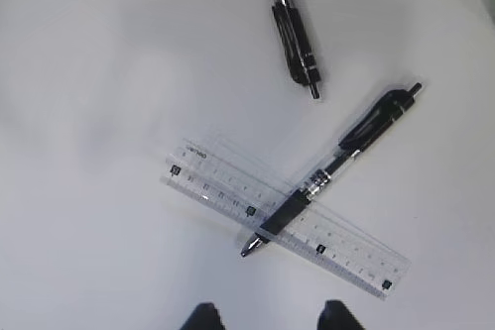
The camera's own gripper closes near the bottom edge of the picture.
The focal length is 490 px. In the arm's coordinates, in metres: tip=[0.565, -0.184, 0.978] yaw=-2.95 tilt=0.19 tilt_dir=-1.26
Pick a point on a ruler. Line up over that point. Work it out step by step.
Ruler: pixel (210, 175)
Going straight down, the gripper lands at: (267, 184)
Gap right in the picture: about -0.033 m
Gap up in the picture: about 0.007 m
Picture right, in the arm's axes = (cos(yaw), sin(yaw)) = (cos(-2.95), sin(-2.95)) = (-0.982, -0.190)
Picture up, in the arm's axes = (-sin(yaw), cos(yaw)) = (0.190, -0.982)
Move = gap right * picture right + gap up * picture up = -0.033 * (-0.982, -0.190) + 0.007 * (0.190, -0.982) = (0.034, -0.001) m
New position = tip + move = (0.565, -0.184) + (0.034, -0.001) = (0.599, -0.185) m
Length of the move = sqrt(0.034^2 + (-0.001)^2) = 0.034 m
Lined up before moving (within 0.02 m)? 0.034 >= 0.02, so no
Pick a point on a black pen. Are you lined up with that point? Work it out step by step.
Black pen: pixel (395, 103)
Going straight down, the gripper lands at: (267, 184)
Gap right in the picture: about 0.075 m
Gap up in the picture: about 0.049 m
Picture right, in the arm's axes = (cos(yaw), sin(yaw)) = (cos(-2.95), sin(-2.95)) = (-0.982, -0.190)
Picture up, in the arm's axes = (-sin(yaw), cos(yaw)) = (0.190, -0.982)
Move = gap right * picture right + gap up * picture up = 0.075 * (-0.982, -0.190) + 0.049 * (0.190, -0.982) = (-0.064, -0.062) m
New position = tip + move = (0.565, -0.184) + (-0.064, -0.062) = (0.501, -0.246) m
Length of the move = sqrt((-0.064)^2 + (-0.062)^2) = 0.089 m
Lined up (within 0.02 m)? 0.089 >= 0.02, so no
